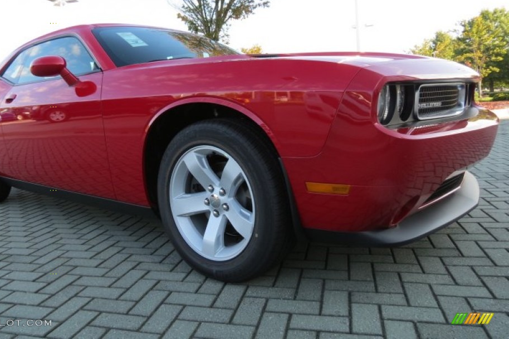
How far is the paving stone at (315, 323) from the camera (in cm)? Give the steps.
Edge pixels: (290, 321), (349, 325)
Actual size ≈ 24.4 cm
Apparent size = sqrt((349 - 290)^2 + (325 - 321)^2) = 59 px
Focal length ≈ 400 px
Depth = focal length * actual size / apparent size = 400 * 24.4 / 59 = 165.4 cm
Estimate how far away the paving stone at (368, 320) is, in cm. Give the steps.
Edge pixels: (366, 303), (367, 333)
Actual size ≈ 12.4 cm
Apparent size = sqrt((367 - 366)^2 + (333 - 303)^2) = 30 px
Depth = focal length * actual size / apparent size = 400 * 12.4 / 30 = 165.3 cm
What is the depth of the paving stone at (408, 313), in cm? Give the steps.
Edge pixels: (382, 312), (442, 315)
Actual size ≈ 25.2 cm
Apparent size = sqrt((442 - 382)^2 + (315 - 312)^2) = 60 px
Depth = focal length * actual size / apparent size = 400 * 25.2 / 60 = 168.0 cm
